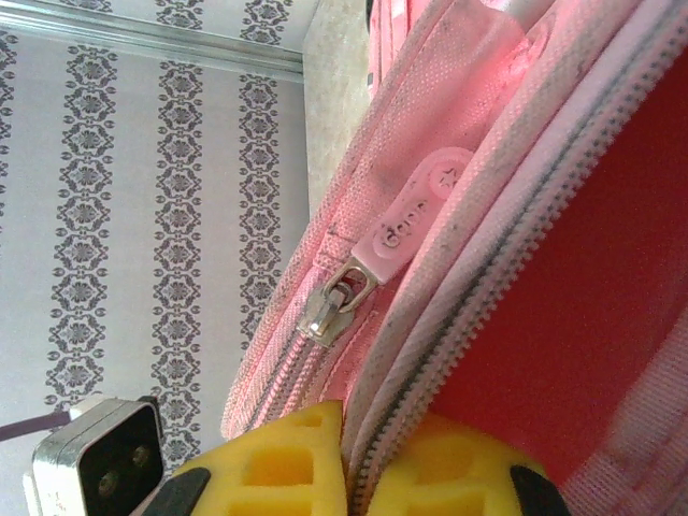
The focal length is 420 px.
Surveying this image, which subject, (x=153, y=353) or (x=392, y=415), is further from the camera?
(x=153, y=353)

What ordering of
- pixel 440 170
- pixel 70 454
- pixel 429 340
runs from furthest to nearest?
pixel 70 454, pixel 440 170, pixel 429 340

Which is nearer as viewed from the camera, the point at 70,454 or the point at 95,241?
the point at 70,454

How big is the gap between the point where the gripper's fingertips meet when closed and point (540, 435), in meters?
0.053

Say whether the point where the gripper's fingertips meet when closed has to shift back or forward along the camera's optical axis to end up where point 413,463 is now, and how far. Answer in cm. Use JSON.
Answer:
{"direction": "back", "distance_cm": 2.6}

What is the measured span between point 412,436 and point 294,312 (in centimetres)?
3.6

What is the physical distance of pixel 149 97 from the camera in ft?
2.294

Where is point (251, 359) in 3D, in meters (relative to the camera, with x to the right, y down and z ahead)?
(-0.022, 0.023, 0.102)

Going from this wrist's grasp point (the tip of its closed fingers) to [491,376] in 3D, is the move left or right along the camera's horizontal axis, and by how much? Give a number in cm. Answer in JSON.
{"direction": "right", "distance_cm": 3.8}

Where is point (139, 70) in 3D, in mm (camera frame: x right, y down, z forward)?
(-343, -321, 700)

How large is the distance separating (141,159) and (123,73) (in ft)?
0.493

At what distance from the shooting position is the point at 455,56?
0.091 m

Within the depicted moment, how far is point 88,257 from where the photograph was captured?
62.4cm

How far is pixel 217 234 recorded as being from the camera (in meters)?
0.700

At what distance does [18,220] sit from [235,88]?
40.4cm

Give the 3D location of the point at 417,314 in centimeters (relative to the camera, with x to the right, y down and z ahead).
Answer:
(1.2, 0.8, 6.7)

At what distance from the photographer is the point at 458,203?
0.067m

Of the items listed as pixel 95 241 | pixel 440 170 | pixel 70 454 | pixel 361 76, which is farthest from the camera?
pixel 95 241

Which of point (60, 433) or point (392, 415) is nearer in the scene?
point (392, 415)

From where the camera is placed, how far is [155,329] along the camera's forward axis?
639 millimetres

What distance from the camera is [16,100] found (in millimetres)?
625

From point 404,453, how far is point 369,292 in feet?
0.101

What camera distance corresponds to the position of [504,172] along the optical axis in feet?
0.209

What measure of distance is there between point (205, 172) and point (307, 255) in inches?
26.55

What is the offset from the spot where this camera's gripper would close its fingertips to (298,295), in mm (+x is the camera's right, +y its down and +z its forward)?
(-11, -28, 0)

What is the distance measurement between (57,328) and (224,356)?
235 millimetres

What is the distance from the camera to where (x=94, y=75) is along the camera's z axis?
0.672 metres
